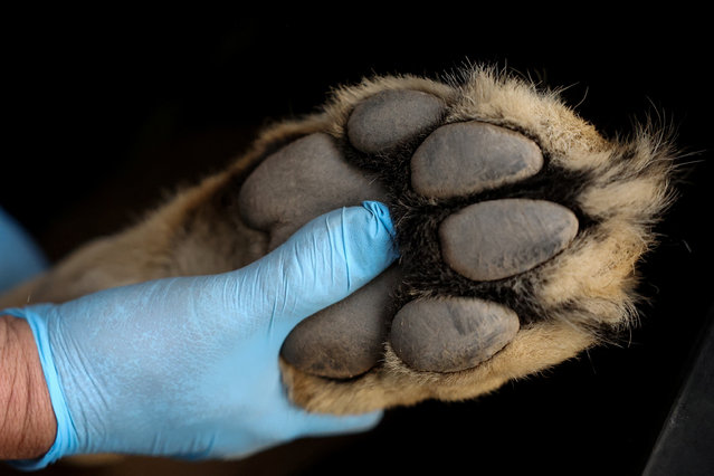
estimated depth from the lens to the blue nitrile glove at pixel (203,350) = 40.8 cm
